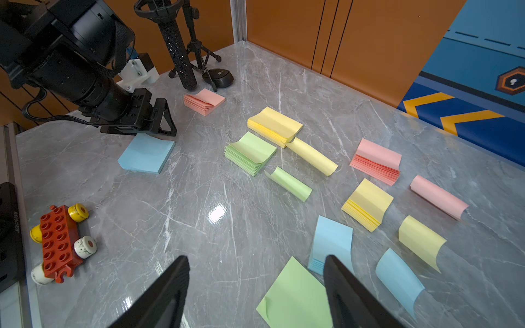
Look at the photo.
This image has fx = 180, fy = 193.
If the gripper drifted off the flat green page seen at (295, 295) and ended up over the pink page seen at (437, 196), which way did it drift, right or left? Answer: Right.
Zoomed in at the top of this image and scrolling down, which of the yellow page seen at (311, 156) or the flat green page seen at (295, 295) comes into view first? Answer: The yellow page.
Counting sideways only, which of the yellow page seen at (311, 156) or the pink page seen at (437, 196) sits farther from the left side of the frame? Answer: The pink page.
